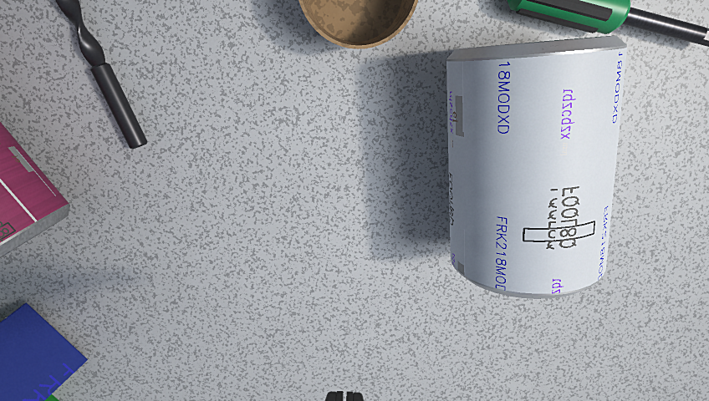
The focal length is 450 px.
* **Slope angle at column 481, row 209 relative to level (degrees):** 52
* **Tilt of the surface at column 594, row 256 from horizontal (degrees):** 29
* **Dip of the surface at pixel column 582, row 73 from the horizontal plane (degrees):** 8
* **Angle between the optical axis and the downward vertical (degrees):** 18
